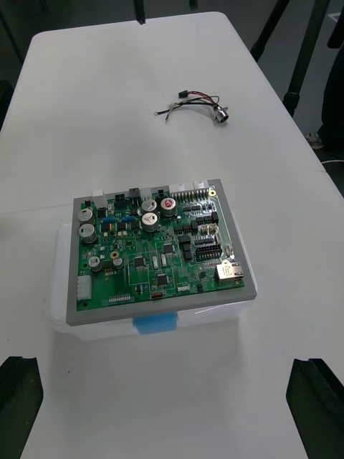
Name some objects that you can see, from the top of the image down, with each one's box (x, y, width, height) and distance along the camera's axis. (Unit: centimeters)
black tripod: [251, 0, 93, 117]; 94.8 cm
metal connector with wires: [155, 90, 74, 33]; 66.0 cm
green circuit board: [77, 187, 167, 124]; 30.5 cm

